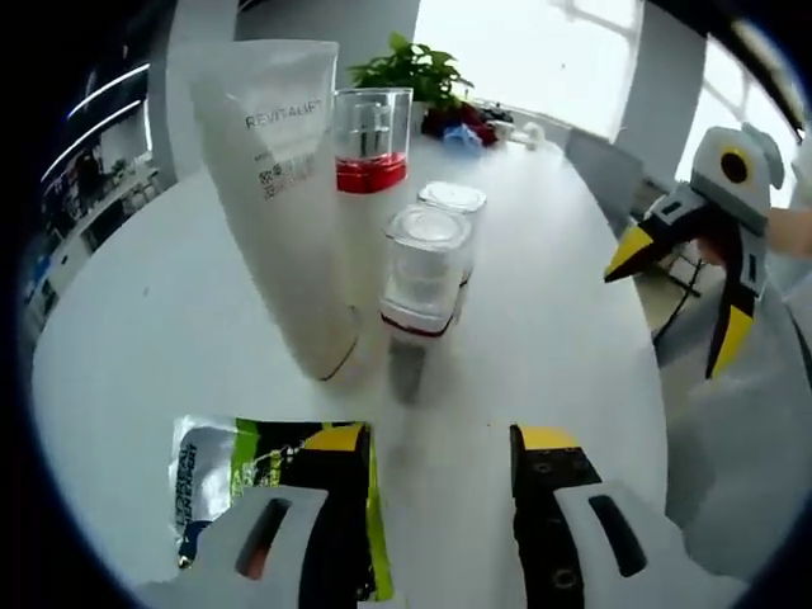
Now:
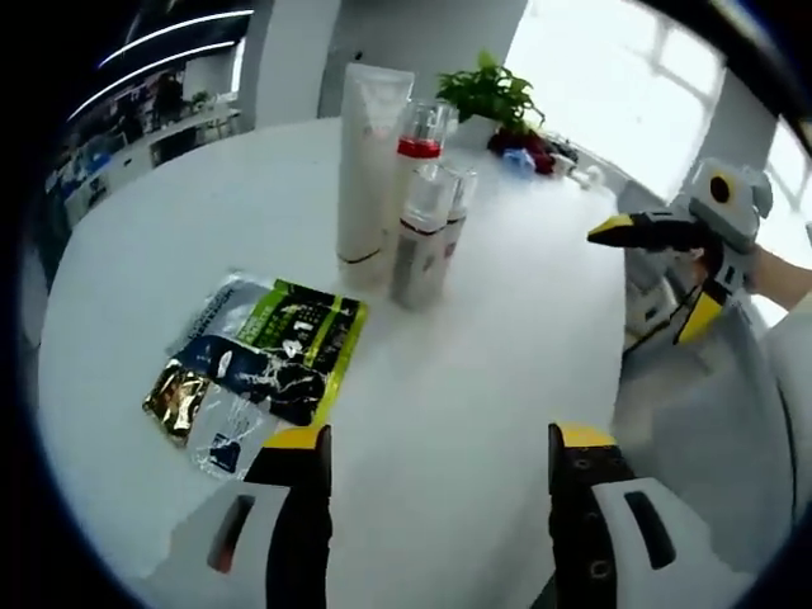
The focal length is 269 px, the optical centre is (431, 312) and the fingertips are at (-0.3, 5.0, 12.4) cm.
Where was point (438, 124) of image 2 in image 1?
[393, 123]
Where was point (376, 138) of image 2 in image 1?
[291, 186]
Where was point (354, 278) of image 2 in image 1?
[335, 389]
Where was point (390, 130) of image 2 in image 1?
[313, 159]
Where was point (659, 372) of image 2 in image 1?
[696, 355]
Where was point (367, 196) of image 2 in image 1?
[305, 287]
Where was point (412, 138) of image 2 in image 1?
[356, 160]
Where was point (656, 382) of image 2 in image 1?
[695, 369]
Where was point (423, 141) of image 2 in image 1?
[374, 160]
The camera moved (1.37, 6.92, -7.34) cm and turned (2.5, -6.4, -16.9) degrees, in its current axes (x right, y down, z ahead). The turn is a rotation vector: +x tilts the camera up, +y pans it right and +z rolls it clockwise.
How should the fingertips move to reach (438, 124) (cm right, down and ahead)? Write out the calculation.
Match in image 1: (393, 123)
Lens distortion: noticeable, but triangulation still works here
With the camera's turn undone = (393, 123) rotated by (-2.5, 6.4, 16.9) degrees = (477, 141)
Disparity in x = 477 - 438 = 39 px
Pixels from centre = 477 - 431 = 46 px
Depth = (focal length * move right - pixels from centre * move ahead) / disparity = (269 * 1.37 - 46 * (-7.34)) / 39 = (368.53 - (-337.64)) / 39 = 706.17 / 39 = 18.1 cm
Right of the camera ≈ 0.5 cm
Down from the camera ≈ -15.3 cm
Offset = (right, down, depth) - fingertips = (0.5, -15.3, 18.1) - (-0.3, 5.0, 12.4) = (0.8, -20.3, 5.7) cm
Would closing now pinch that exact spot? no
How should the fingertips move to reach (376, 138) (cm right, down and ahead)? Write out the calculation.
Match in image 1: (291, 186)
Lens distortion: too large to triangulate
Depth by eye ≈ 15.1 cm
Right of the camera ≈ -3.7 cm
Down from the camera ≈ -11.7 cm
Offset = (right, down, depth) - fingertips = (-3.7, -11.7, 15.1) - (-0.3, 5.0, 12.4) = (-3.4, -16.7, 2.7) cm
Would closing now pinch that exact spot? no
